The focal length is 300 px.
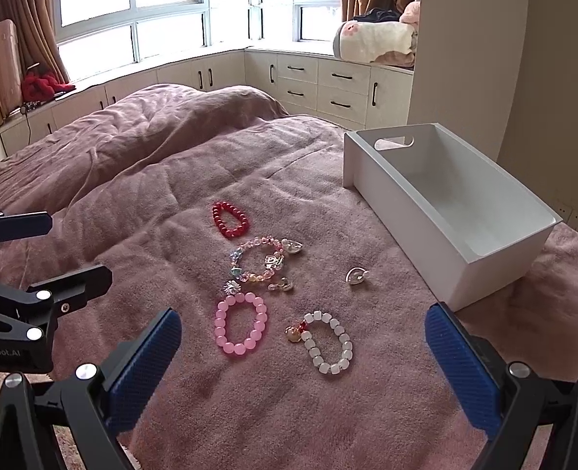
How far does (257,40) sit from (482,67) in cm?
235.9

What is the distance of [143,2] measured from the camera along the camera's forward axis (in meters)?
1.632

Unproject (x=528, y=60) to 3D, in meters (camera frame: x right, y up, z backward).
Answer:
(0.739, 0.537, -0.589)

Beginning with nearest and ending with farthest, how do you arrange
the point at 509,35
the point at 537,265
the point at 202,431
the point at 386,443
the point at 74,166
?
the point at 386,443, the point at 202,431, the point at 537,265, the point at 74,166, the point at 509,35

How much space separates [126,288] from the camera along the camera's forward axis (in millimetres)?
346

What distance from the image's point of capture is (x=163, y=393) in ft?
0.824

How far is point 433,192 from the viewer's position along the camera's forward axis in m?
0.477

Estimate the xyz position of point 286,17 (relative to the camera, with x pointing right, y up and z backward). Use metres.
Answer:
(-0.049, 1.938, -2.192)

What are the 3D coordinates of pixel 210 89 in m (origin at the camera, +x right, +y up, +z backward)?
(-0.562, 1.006, -1.887)

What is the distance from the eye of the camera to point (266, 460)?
204 millimetres

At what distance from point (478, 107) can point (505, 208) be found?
689 millimetres

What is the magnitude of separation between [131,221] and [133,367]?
43.1 cm

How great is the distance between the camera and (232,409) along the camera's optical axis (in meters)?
0.242

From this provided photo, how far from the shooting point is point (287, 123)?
69.9 cm

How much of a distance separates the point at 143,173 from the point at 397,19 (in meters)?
1.411

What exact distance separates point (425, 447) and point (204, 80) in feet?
7.084

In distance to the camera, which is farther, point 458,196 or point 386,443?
point 458,196

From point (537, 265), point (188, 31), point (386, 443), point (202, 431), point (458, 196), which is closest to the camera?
point (386, 443)

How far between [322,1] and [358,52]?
41.13 inches

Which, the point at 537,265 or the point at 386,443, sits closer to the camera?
the point at 386,443

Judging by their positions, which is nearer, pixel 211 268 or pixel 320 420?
pixel 320 420

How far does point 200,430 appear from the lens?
0.748 ft

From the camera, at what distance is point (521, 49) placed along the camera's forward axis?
22.92 inches
